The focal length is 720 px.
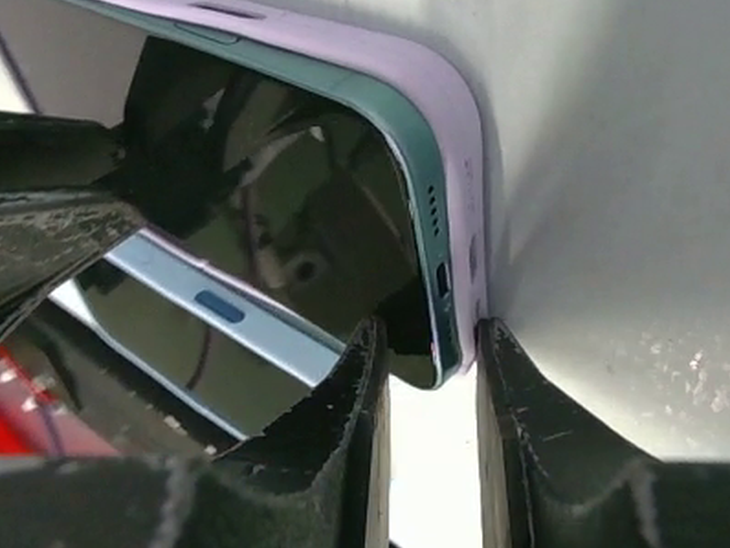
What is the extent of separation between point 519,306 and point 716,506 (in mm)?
107

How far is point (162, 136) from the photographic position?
16.5 centimetres

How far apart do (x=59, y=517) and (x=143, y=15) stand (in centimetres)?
12.5

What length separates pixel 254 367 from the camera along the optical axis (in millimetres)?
217

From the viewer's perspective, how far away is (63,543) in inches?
1.34

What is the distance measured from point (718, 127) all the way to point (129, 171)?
148 millimetres

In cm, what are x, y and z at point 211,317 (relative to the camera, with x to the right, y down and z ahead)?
(-4.4, 1.3, 21.7)

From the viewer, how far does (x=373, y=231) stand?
0.127 meters

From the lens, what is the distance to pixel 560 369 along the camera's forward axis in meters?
0.141

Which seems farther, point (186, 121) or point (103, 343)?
point (103, 343)

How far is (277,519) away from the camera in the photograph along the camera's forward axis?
46mm

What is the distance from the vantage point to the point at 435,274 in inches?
4.84

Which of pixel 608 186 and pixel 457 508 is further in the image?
pixel 457 508

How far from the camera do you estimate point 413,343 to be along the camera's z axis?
0.140 metres

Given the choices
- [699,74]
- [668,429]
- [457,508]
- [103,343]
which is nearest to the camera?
[699,74]

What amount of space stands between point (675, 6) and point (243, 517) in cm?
7.5

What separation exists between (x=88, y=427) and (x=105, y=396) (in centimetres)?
11.1

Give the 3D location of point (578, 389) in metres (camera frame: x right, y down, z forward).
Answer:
(0.043, 0.023, 0.141)

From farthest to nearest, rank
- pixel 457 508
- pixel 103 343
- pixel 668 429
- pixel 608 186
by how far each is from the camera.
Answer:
pixel 103 343 > pixel 457 508 > pixel 668 429 > pixel 608 186

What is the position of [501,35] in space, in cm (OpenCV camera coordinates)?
(2.0, -3.5, 10.2)

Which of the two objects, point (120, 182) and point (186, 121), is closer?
point (186, 121)

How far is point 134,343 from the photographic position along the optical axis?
292mm

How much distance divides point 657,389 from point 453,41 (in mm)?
71
